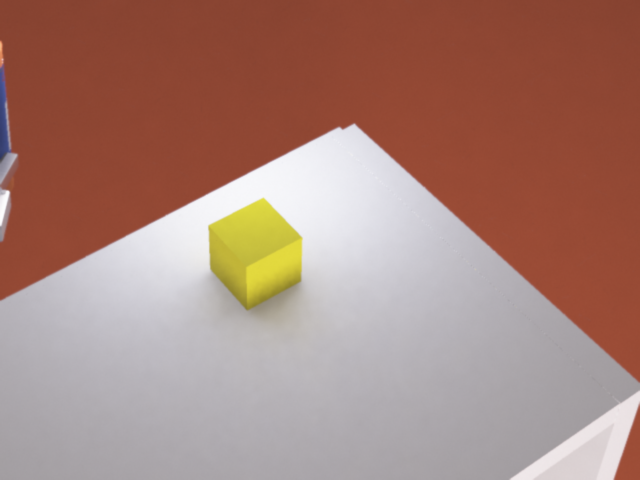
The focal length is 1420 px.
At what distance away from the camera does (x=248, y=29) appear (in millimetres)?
2933

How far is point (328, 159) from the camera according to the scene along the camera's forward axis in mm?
845

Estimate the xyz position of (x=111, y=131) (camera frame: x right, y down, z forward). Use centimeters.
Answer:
(-39.9, -20.7, 272.1)

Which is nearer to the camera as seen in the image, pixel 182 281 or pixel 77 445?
pixel 77 445

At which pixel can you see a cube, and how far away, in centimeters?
[255, 253], 74.5 centimeters

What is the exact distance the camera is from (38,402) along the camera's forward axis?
722mm

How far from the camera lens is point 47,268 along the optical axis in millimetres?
2488

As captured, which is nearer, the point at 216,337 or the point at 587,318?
the point at 216,337

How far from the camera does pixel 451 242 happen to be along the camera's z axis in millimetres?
803

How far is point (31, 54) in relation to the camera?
2.862m

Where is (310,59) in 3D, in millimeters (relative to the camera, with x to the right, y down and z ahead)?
(-19, -365, 2877)

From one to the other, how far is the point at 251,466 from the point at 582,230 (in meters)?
1.957

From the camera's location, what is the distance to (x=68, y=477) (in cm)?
69.3

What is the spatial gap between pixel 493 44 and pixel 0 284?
1.127 metres

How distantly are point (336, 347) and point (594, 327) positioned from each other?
1749mm

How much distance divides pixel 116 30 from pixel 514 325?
2.267m

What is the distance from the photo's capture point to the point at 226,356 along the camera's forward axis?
2.445 feet

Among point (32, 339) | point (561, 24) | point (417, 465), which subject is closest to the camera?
point (417, 465)
